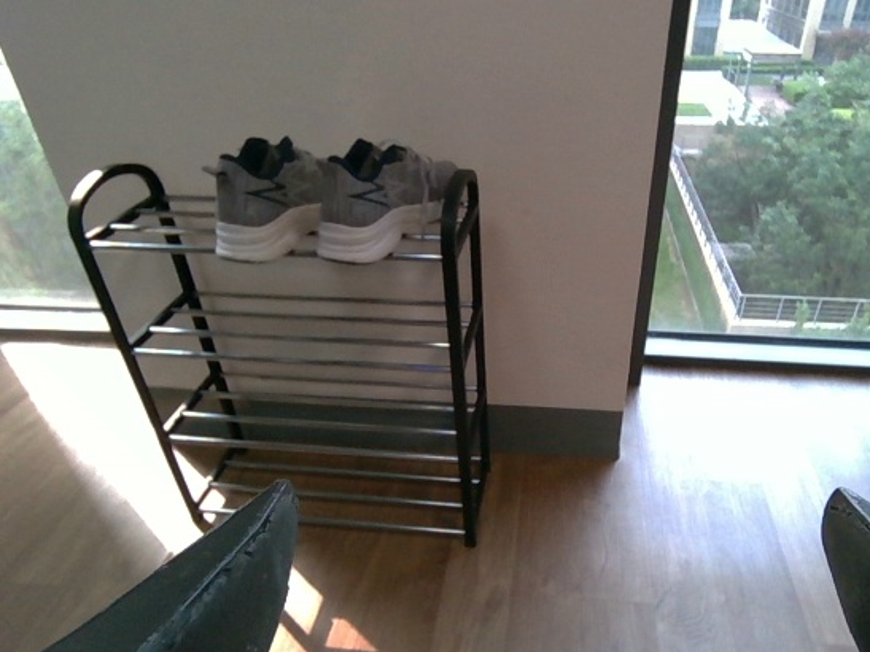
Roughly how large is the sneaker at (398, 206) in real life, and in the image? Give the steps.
Actual size ≈ 13.0 cm
Endpoints: (323, 196), (440, 213)
Apparent size = sqrt((440 - 323)^2 + (213 - 196)^2) = 118 px
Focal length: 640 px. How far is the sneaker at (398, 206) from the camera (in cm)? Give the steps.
Depth = focal length * actual size / apparent size = 640 * 13.0 / 118 = 70.5 cm
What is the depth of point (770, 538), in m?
1.031
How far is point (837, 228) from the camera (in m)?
1.263
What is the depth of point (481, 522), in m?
1.054
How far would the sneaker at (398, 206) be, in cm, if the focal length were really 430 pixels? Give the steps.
Depth = focal length * actual size / apparent size = 430 * 13.0 / 118 = 47.4 cm
